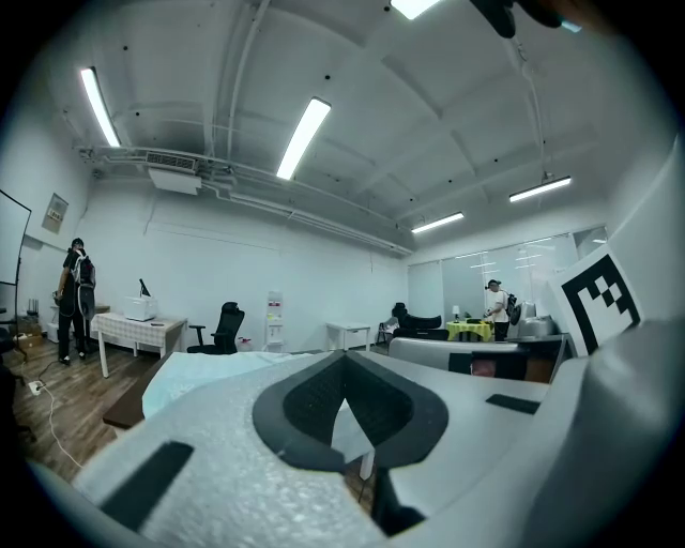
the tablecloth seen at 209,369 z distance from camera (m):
0.68
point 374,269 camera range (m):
4.43
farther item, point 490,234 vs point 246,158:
point 490,234
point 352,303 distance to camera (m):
3.85
